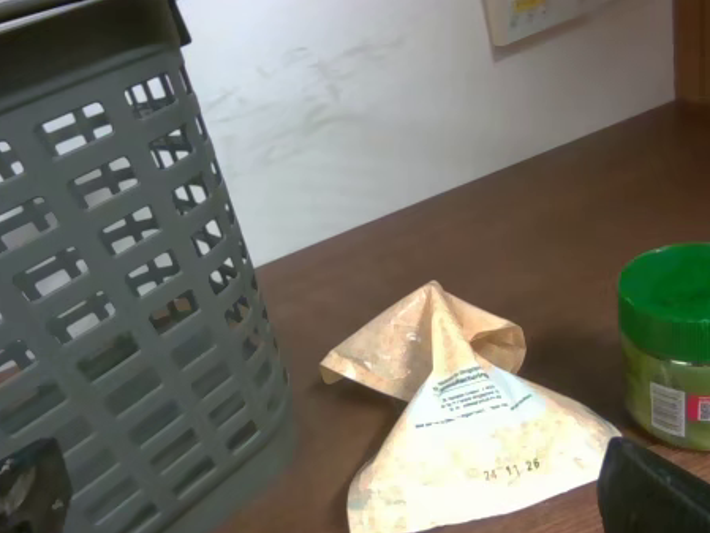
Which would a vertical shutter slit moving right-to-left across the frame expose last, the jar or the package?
The package
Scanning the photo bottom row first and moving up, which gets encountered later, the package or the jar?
The jar
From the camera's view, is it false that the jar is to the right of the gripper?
No
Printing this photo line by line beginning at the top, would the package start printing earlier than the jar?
No
